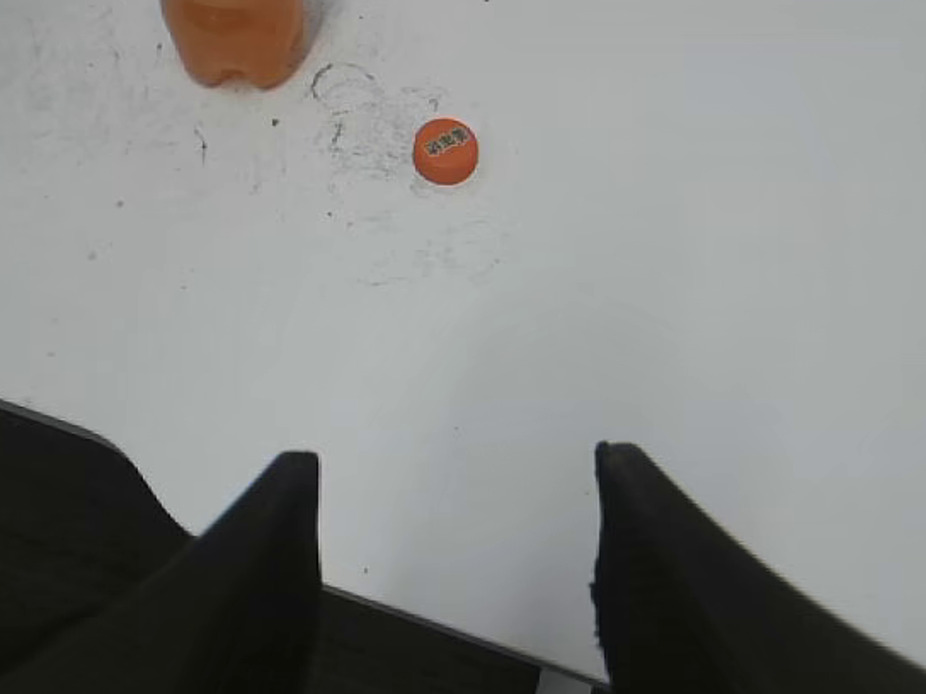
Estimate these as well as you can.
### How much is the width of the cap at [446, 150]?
approximately 29 mm

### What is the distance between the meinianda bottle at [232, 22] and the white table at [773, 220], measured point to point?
approximately 252 mm

